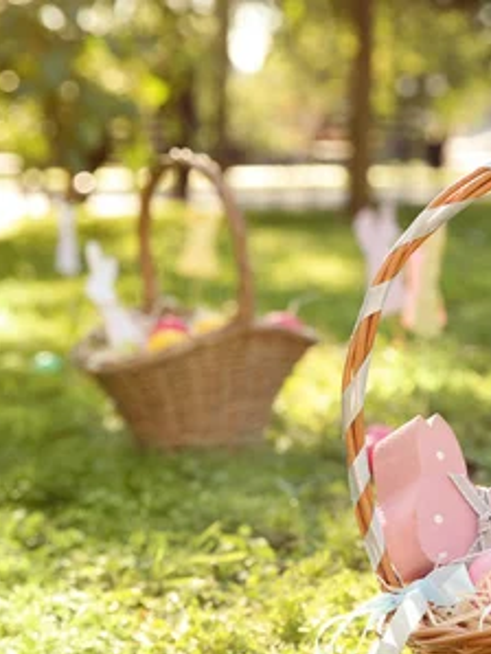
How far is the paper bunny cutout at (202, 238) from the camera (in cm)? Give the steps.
Endpoints: (203, 206), (196, 279)
Real span ~ 30.5 cm
Span in pixels = sqrt((203 - 196)**2 + (279 - 206)**2) = 73 px
Focal length ~ 1500 px
Distance from the camera = focal length * real span / span in pixels = 1500 * 30.5 / 73 = 626.7 cm
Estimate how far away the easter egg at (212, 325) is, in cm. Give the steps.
Endpoints: (191, 326), (228, 319)
Real span ~ 13.4 cm
Span in pixels = sqrt((228 - 191)**2 + (326 - 319)**2) = 38 px
Distance from the camera = focal length * real span / span in pixels = 1500 * 13.4 / 38 = 528.9 cm
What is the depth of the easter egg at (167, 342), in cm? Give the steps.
Endpoints: (146, 348), (187, 332)
Real span ~ 15.0 cm
Span in pixels = sqrt((187 - 146)**2 + (348 - 332)**2) = 44 px
Distance from the camera = focal length * real span / span in pixels = 1500 * 15.0 / 44 = 511.4 cm
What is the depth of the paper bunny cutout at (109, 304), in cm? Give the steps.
Endpoints: (88, 242), (134, 349)
Real span ~ 39.9 cm
Span in pixels = sqrt((134 - 88)**2 + (349 - 242)**2) = 116 px
Distance from the camera = focal length * real span / span in pixels = 1500 * 39.9 / 116 = 515.9 cm
